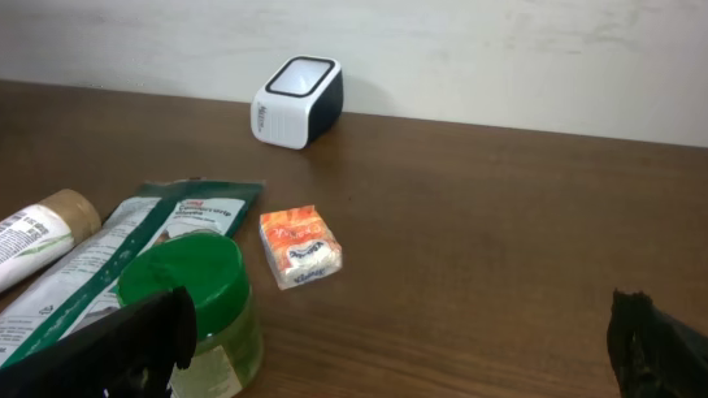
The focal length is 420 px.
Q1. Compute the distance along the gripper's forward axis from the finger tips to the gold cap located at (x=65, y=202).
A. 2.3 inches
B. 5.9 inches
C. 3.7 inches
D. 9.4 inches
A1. D.

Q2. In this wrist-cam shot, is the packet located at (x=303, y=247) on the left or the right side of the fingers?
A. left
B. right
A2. A.

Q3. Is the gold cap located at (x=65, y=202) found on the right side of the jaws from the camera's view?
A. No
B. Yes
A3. A.

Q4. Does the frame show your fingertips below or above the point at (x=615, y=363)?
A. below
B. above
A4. B.

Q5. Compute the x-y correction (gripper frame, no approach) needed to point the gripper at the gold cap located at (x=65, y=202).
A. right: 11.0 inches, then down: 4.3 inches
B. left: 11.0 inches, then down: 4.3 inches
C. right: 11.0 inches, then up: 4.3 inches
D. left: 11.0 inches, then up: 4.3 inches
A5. B.

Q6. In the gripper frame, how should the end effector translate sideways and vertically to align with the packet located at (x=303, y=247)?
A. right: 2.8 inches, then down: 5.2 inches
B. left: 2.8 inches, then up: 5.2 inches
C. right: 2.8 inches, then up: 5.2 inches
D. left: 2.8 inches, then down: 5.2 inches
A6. D.

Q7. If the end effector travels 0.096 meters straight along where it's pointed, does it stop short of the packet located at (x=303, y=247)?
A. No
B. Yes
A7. B.

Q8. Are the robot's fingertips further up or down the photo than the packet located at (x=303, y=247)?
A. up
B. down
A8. B.

